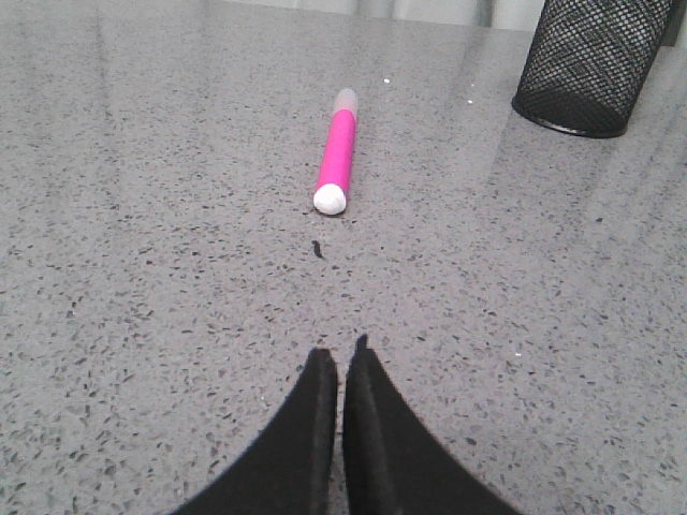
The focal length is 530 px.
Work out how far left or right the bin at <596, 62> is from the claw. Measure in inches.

Approximately 6.4 in to the right.

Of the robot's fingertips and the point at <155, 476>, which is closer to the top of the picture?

The robot's fingertips are closer to the top edge than the point at <155, 476>.

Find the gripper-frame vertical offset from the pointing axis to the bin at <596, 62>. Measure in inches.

It's 2.2 in up.

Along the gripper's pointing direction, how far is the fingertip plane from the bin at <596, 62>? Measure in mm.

Close to 251 mm.

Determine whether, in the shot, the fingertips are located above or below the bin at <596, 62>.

The fingertips appear below the bin at <596, 62> in the shot.

